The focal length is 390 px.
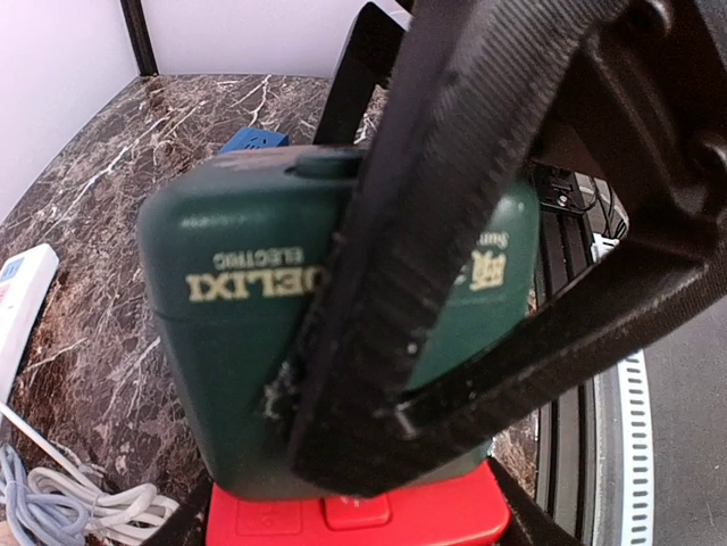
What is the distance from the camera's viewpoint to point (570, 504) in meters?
0.062

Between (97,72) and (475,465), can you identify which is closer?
(475,465)

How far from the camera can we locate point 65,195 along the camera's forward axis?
0.433 meters

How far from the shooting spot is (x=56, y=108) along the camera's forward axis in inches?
19.08

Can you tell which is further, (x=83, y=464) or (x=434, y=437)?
(x=83, y=464)

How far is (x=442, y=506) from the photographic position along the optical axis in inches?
2.65

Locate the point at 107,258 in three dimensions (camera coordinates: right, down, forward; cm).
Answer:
(-27.3, -1.7, 37.3)

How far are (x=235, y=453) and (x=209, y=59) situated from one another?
817 millimetres

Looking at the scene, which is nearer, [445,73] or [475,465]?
[445,73]

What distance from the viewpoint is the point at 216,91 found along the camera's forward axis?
575mm

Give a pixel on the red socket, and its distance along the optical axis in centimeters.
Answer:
[454, 526], 6.3 centimeters

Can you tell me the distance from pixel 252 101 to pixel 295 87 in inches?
3.07

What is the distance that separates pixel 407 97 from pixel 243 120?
550 millimetres

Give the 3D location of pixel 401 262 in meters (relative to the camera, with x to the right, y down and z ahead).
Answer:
(0.004, -0.001, 0.037)

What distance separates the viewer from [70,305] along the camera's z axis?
0.337 meters

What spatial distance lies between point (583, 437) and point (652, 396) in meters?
0.098

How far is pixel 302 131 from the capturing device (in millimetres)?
501

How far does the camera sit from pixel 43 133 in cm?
47.2
